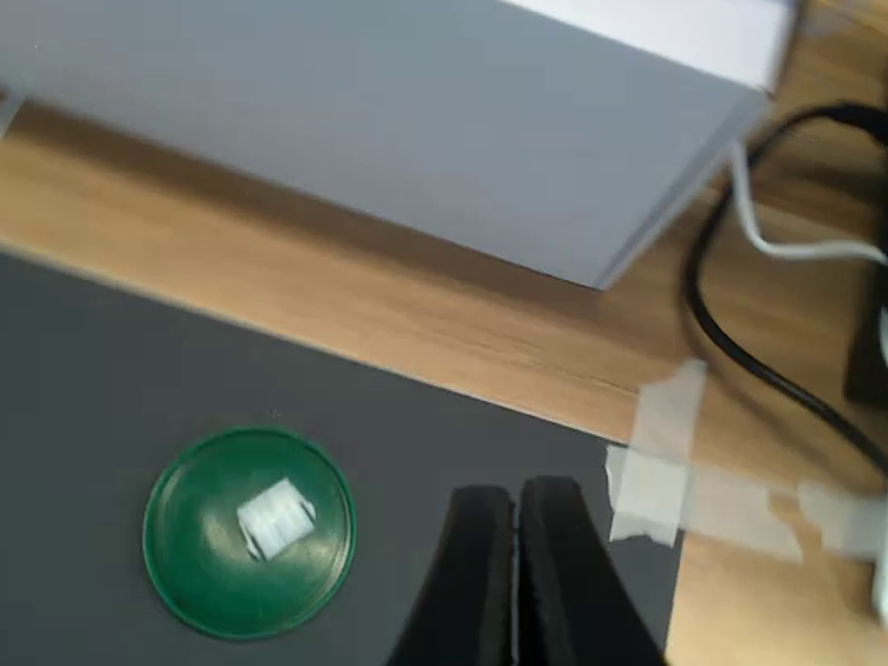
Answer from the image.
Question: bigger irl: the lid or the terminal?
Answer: The lid.

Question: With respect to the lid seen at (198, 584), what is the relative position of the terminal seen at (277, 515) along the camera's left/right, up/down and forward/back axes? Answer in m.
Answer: 0.030 meters to the right, 0.025 meters up, 0.015 meters forward.

